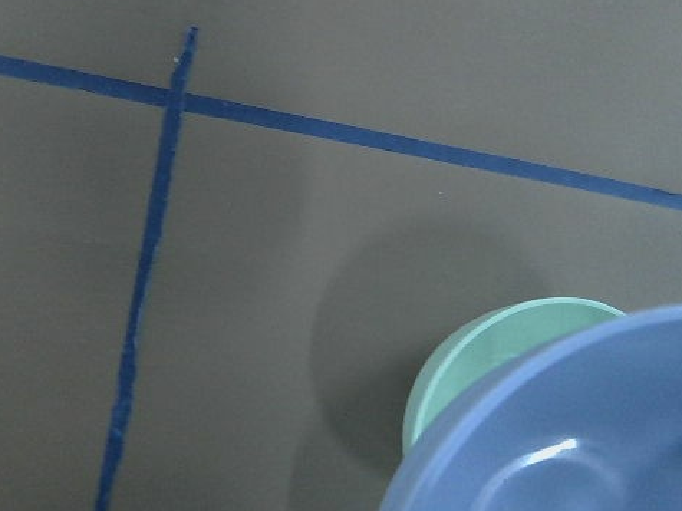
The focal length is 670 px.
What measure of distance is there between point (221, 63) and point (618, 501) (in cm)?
28.1

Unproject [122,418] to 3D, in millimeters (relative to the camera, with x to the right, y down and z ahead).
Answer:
(-117, 88, 352)

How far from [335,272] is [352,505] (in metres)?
0.136

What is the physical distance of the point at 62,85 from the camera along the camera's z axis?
344 mm

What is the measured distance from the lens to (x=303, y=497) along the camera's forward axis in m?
0.375

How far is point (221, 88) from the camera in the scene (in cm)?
36.2

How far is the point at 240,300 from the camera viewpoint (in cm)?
36.6

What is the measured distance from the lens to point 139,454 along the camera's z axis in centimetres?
35.4

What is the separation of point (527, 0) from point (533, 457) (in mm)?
289

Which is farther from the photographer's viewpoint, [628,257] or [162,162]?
[628,257]

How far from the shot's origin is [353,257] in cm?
38.0

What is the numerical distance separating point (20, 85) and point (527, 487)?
305mm

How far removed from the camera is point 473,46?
393 mm

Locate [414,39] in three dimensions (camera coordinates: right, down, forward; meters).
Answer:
(0.042, -0.123, 0.385)

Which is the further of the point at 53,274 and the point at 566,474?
the point at 53,274

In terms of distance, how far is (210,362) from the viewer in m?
0.362

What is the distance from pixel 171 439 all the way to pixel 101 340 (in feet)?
0.217

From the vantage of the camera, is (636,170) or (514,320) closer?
(514,320)

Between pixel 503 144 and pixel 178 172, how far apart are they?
18.8 cm

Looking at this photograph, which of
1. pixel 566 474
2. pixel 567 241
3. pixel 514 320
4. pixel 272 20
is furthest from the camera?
pixel 567 241

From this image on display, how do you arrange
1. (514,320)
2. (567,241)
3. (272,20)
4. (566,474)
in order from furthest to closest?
(567,241), (272,20), (514,320), (566,474)

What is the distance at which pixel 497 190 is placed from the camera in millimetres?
398

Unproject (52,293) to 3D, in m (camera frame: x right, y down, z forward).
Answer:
(-0.152, 0.020, 0.344)
